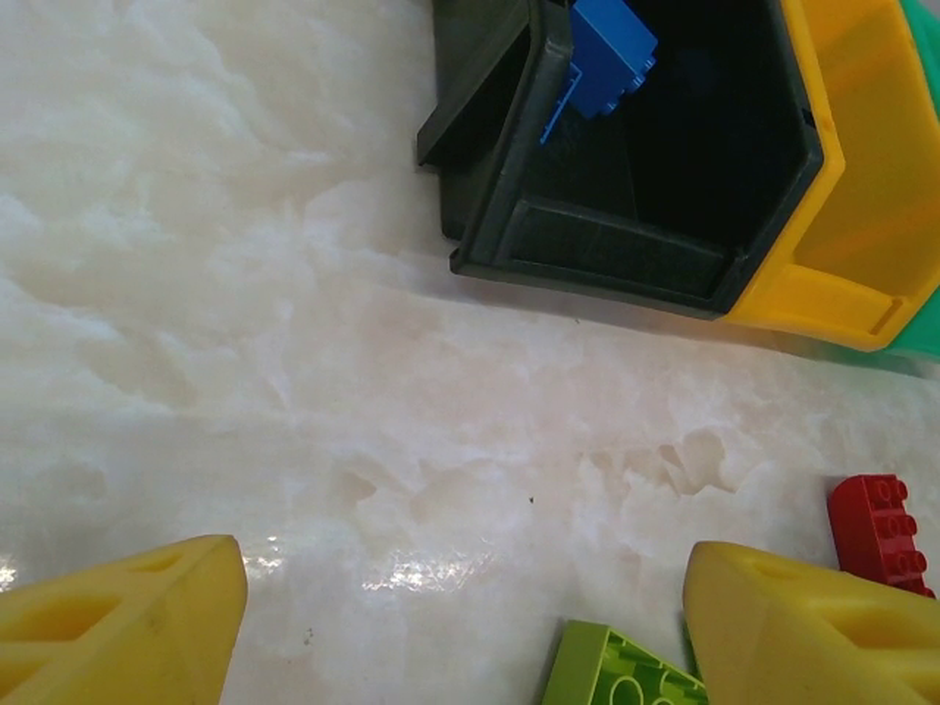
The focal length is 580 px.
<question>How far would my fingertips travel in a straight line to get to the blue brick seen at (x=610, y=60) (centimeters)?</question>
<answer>22.0</answer>
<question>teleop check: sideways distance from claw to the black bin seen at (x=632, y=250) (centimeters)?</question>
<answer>right 5.6</answer>
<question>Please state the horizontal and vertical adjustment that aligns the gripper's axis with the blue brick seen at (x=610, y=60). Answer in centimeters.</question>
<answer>right 5.9; up 7.8</answer>
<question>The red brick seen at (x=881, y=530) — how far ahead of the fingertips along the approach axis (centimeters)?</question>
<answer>13.1</answer>
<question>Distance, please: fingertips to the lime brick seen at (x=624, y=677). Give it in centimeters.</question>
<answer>10.8</answer>
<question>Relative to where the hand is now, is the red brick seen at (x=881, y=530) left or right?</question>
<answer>right</answer>
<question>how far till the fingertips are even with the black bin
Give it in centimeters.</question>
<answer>12.3</answer>
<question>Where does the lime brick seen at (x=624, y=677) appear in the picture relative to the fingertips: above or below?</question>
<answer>below</answer>
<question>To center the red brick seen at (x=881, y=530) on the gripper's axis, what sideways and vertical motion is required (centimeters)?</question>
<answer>right 19.0; down 11.3</answer>
